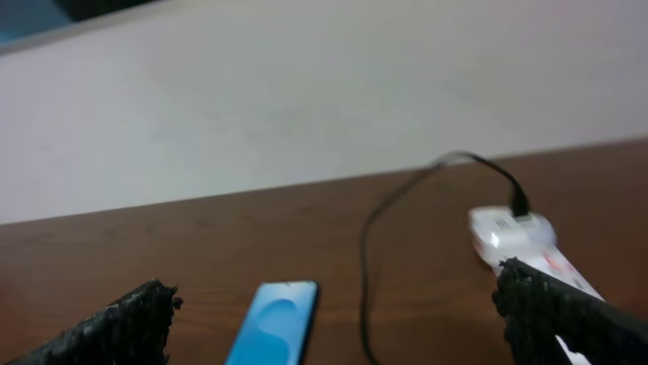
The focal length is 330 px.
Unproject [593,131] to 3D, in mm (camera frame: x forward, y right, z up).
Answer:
(541, 454, 83)

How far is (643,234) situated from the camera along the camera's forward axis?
13.93 inches

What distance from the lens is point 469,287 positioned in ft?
1.099

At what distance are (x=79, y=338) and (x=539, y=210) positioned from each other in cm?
48.8

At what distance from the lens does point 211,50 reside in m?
0.563

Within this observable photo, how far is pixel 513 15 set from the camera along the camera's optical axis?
489 mm

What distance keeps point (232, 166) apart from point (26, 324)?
1.230 ft

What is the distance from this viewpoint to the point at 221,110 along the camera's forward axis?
1.987 ft

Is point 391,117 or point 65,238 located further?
point 65,238

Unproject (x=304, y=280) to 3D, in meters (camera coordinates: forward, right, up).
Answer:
(0.392, -0.020, -0.118)

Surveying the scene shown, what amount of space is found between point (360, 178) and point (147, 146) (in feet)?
1.415

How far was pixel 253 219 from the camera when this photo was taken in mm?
549

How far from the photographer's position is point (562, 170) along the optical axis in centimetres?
49.6

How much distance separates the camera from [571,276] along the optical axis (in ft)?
0.962

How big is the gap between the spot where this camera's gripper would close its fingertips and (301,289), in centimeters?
28.5

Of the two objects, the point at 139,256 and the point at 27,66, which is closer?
the point at 139,256

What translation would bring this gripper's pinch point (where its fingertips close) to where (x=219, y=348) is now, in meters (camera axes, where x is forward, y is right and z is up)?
(0.231, -0.101, -0.132)

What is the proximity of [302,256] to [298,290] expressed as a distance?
0.243ft

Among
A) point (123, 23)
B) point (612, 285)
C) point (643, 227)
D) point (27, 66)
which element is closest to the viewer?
point (612, 285)

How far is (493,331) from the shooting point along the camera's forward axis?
286 mm

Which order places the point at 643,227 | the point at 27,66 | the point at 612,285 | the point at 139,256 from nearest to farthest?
1. the point at 612,285
2. the point at 643,227
3. the point at 139,256
4. the point at 27,66

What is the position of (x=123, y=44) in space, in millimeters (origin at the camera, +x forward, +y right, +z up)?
(577, -351, 243)

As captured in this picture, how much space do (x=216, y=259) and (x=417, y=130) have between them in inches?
15.39

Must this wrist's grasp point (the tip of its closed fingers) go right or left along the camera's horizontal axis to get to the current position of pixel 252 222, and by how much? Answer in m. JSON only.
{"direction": "left", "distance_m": 0.112}

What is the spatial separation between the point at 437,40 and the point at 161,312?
1.791 feet

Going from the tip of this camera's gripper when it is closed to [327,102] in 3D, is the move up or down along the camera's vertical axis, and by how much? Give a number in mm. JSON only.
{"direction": "up", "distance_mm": 171}

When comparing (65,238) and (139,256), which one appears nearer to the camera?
(139,256)
